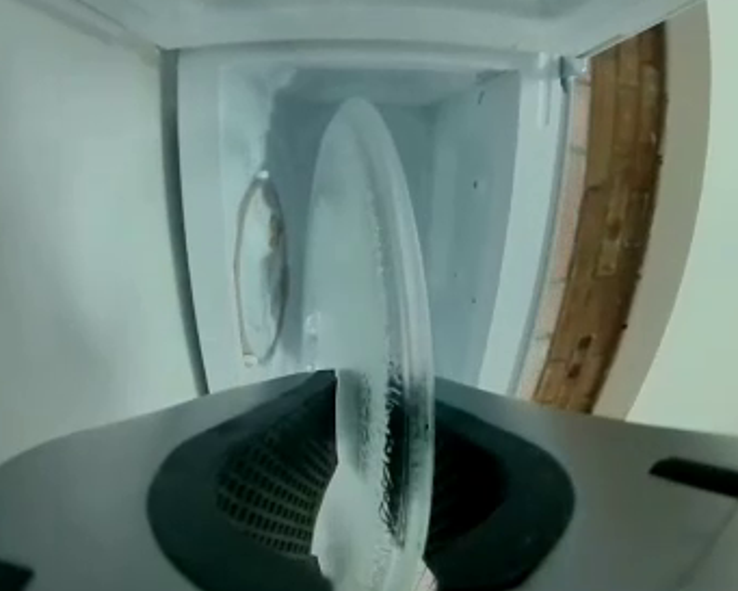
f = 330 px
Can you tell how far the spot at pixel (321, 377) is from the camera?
about 11.0 cm

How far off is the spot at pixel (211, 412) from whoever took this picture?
about 8.2 cm

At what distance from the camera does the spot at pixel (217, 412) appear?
about 8.2 cm

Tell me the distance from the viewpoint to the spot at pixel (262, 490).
about 8.2 cm

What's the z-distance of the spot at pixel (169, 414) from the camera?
about 7.8 cm

